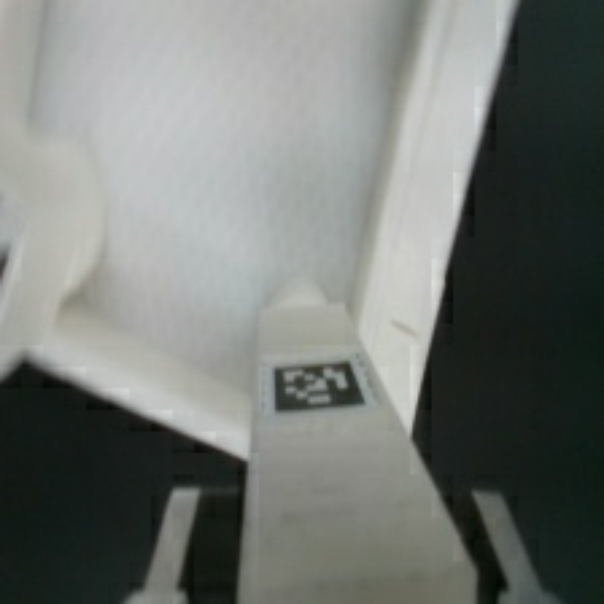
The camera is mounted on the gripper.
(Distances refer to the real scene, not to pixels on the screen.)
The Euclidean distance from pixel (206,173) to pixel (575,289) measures 169 millimetres.
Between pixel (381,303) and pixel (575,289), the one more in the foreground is pixel (381,303).
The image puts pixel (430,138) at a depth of 157 millimetres.
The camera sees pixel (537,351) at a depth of 198 millimetres.
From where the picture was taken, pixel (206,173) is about 179 millimetres away.
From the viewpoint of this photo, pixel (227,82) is 175 millimetres away.
